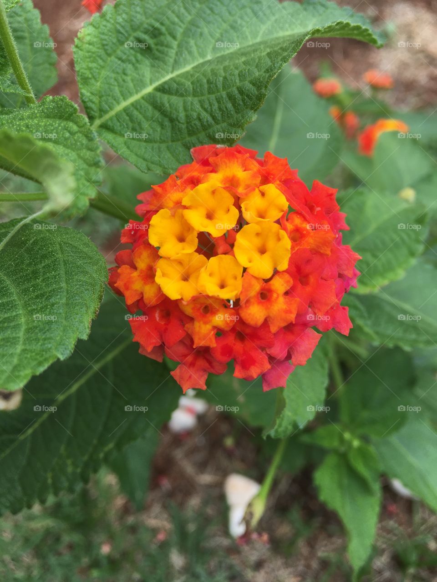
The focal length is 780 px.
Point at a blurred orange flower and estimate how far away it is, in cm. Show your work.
Position in the image: (376, 132)
Edge pixels: (358, 146), (400, 120)
Apparent span = sqrt((400 - 358)^2 + (146 - 120)^2) = 49 px
Actual span: about 1.5 cm
Depth = focal length * actual span / apparent span = 780 * 1.5 / 49 = 23.9 cm
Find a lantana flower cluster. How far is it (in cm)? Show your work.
Position in the image: (235, 268)
Edge pixels: (139, 349), (328, 187)
Apparent span = sqrt((328 - 139)^2 + (349 - 187)^2) = 249 px
Actual span: about 4.1 cm
Depth = focal length * actual span / apparent span = 780 * 4.1 / 249 = 12.8 cm
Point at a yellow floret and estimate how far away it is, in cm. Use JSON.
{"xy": [262, 248], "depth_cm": 12.8}
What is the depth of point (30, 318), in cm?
12.3
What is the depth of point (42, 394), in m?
0.16
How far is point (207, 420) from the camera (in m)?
0.24
